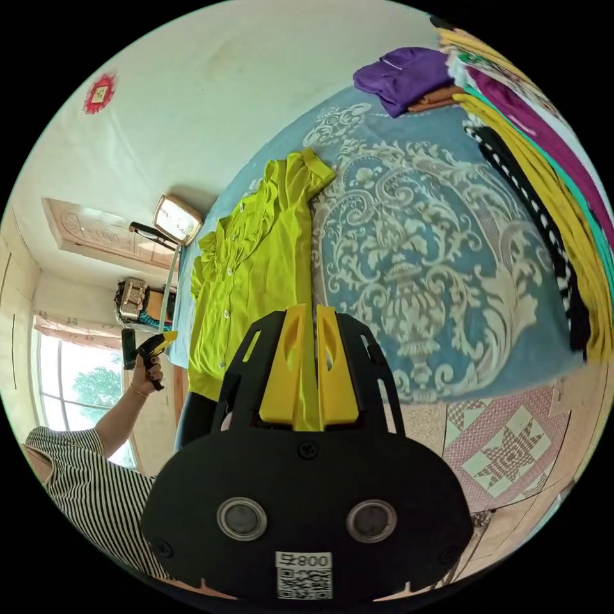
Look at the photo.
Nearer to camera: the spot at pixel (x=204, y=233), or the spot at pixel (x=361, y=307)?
The nearer one is the spot at pixel (x=361, y=307).
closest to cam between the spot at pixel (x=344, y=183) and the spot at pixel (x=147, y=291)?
The spot at pixel (x=344, y=183) is nearer.
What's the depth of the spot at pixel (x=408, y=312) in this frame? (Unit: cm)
It's 23.1 cm away.
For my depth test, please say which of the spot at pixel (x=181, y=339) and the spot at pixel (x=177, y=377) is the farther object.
The spot at pixel (x=177, y=377), by depth.
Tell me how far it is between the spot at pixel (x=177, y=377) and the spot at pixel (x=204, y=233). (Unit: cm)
My estimate is 374.8 cm.
